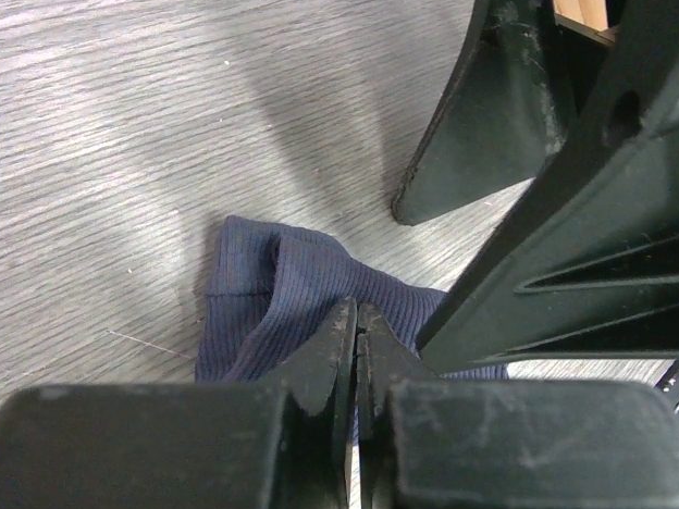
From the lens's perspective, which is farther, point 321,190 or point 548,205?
point 321,190

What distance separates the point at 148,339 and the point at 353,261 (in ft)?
0.225

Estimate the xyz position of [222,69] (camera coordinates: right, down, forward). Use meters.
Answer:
(-0.041, -0.065, 0.166)

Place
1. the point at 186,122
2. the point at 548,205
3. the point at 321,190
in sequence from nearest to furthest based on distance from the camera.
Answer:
1. the point at 548,205
2. the point at 186,122
3. the point at 321,190

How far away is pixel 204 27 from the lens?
16.4 cm

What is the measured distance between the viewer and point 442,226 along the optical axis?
0.209 m

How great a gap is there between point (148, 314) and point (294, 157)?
7.5 cm

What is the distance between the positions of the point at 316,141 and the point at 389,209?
0.041 metres

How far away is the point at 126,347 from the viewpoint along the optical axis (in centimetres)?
14.6

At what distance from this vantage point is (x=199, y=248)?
0.158 metres

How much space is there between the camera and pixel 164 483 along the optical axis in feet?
0.101

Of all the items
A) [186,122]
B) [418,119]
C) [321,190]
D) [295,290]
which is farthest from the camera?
[418,119]

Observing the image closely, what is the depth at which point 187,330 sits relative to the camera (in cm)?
15.5

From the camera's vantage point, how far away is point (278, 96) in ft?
0.575

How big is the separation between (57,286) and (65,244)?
1.2 cm

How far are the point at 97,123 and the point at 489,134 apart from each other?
0.431 feet

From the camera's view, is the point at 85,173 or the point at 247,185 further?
the point at 247,185

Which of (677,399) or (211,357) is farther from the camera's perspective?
(677,399)

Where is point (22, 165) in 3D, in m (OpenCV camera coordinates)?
(-0.090, -0.025, 0.136)

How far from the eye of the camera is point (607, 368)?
262mm

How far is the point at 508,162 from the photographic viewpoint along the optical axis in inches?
7.01

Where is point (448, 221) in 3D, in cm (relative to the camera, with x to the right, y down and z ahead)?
(5.0, -1.5, 21.1)

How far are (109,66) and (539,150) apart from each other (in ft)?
0.496
